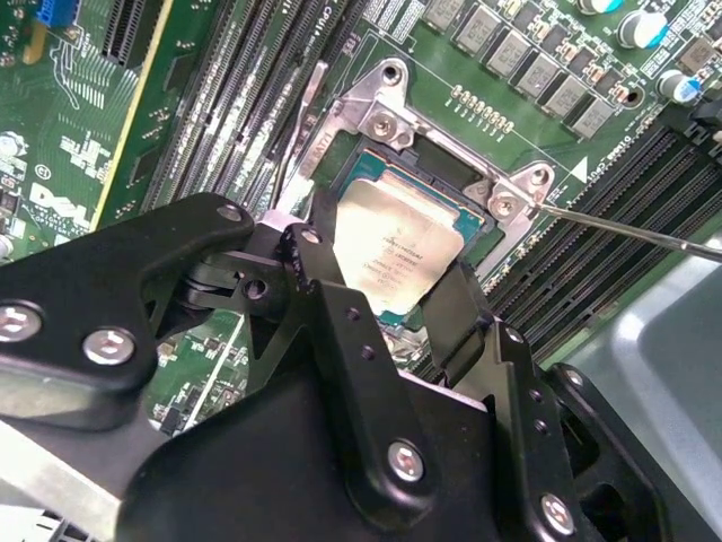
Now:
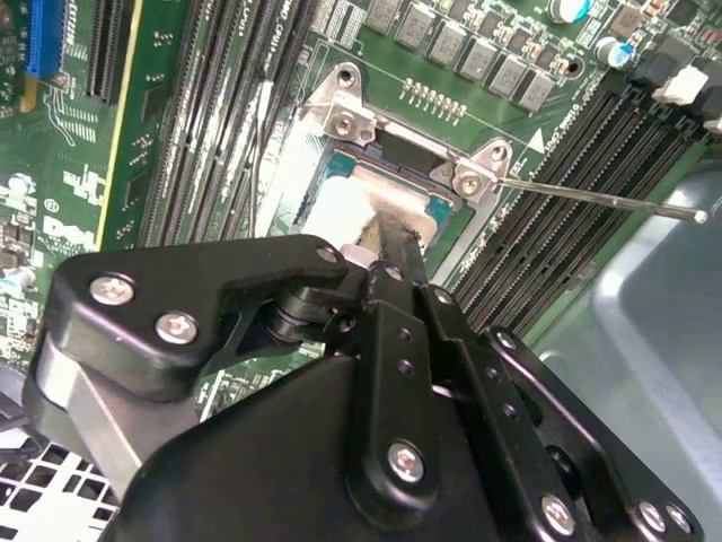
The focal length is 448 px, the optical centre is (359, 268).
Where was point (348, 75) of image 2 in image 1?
[393, 72]
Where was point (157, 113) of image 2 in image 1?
[179, 85]
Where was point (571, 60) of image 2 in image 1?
[631, 88]
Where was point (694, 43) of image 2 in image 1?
out of view
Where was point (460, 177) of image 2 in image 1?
[496, 197]
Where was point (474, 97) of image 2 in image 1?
[524, 114]
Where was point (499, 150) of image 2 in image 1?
[540, 174]
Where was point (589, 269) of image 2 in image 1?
[611, 309]
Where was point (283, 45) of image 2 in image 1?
[331, 30]
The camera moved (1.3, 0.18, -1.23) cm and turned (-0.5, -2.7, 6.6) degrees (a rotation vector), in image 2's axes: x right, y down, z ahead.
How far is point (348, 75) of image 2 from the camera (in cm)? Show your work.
Same point in image 1: (393, 72)
Lens distortion: small
Without the rotation = (393, 72) rotated by (0.5, 2.7, -6.6) degrees = (391, 63)
Shift in x = 391 - 348 = 43 px
Pixels from centre = 391 - 359 = 32 px
Depth = (focal length * move right - pixels from centre * move ahead) / shift = (448 * 1.3 - 32 * (-1.23)) / 43 = (582.4 - (-39.36)) / 43 = 621.76 / 43 = 14.5 cm
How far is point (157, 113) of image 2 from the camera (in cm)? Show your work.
Same point in image 1: (179, 85)
Lens distortion: small
Without the rotation = (179, 85) rotated by (0.5, 2.7, -6.6) degrees = (183, 104)
Shift in x = 183 - 157 = 26 px
Pixels from centre = 183 - 359 = -176 px
Depth = (focal length * move right - pixels from centre * move ahead) / shift = (448 * 1.3 - (-176) * (-1.23)) / 26 = (582.4 - 216.48) / 26 = 365.92 / 26 = 14.1 cm
